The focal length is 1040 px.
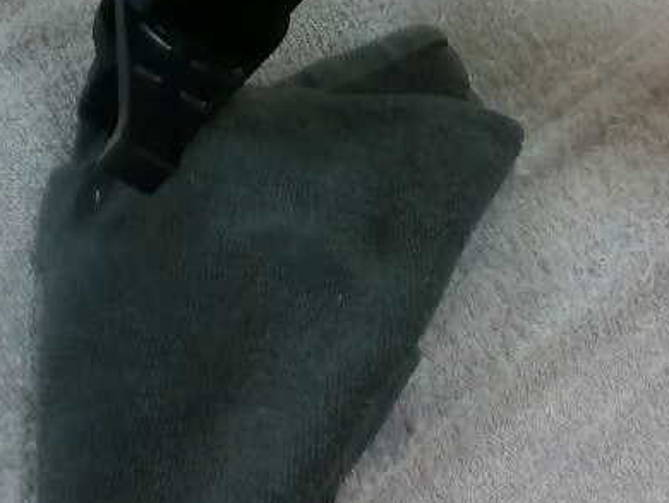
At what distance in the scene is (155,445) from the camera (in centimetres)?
32.8

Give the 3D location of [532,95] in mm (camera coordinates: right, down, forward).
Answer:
(83, -66, 435)

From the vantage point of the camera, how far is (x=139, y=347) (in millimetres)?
338

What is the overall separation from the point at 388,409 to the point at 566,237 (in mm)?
106

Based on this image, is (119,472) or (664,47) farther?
(664,47)

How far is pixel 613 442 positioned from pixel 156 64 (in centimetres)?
20.9

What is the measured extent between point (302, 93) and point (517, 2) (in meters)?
0.12

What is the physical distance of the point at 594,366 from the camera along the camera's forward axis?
15.32 inches

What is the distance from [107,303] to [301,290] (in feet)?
0.21

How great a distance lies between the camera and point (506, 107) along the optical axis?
430 mm

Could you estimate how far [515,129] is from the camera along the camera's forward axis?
40.8 centimetres

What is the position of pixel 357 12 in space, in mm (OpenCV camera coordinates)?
(10, -99, 432)

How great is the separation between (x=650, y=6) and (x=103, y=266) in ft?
0.91

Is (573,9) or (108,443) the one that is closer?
(108,443)

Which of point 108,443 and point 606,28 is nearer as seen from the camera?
point 108,443

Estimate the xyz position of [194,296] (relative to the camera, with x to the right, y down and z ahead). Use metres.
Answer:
(-0.046, 0.015, 0.349)

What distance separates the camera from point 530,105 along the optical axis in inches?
17.04

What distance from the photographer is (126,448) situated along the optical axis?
32.6cm

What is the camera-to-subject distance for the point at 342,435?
1.128ft

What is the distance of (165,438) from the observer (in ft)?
1.08

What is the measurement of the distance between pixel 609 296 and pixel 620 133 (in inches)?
3.02
